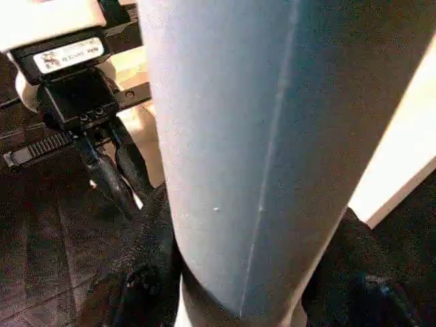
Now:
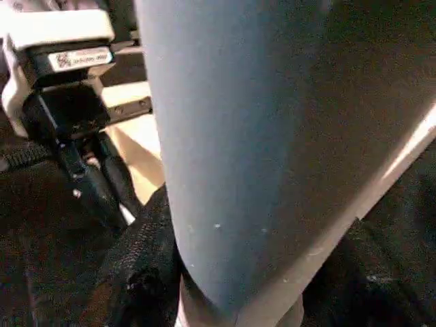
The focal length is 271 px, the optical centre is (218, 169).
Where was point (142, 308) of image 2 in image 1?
on the gripper
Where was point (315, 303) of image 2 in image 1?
on the gripper
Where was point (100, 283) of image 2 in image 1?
on the gripper
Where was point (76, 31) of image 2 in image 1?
[63, 29]
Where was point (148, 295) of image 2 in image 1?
on the gripper
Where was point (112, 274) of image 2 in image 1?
on the gripper
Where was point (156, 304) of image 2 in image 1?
on the gripper
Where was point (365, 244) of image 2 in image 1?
on the gripper
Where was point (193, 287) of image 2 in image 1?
on the gripper
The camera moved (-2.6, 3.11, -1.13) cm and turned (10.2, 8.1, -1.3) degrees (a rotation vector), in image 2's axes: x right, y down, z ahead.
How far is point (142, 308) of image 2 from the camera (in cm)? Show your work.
Same point in image 1: it moves with the camera, so can't triangulate
Estimated depth ≈ 6.5 cm
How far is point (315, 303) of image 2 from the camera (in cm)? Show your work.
Same point in image 1: it moves with the camera, so can't triangulate
Estimated depth ≈ 7.7 cm
